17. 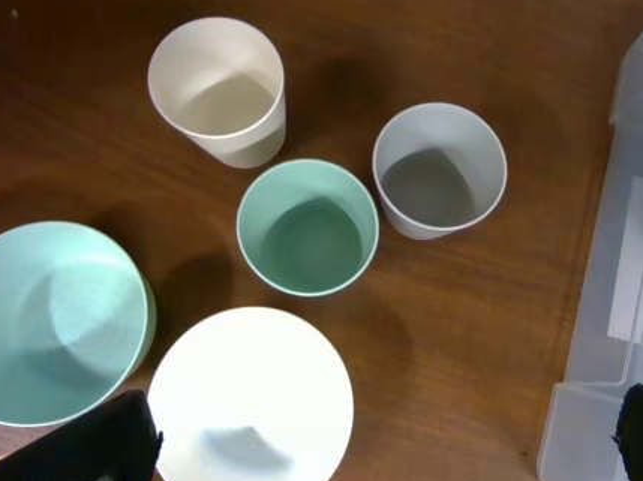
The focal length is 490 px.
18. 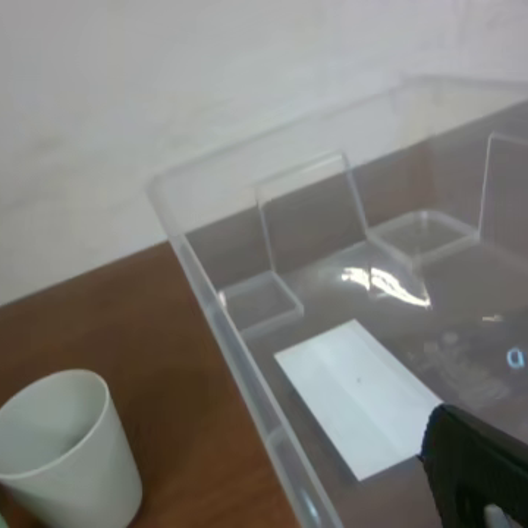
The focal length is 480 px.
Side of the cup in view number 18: left.
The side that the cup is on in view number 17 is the right.
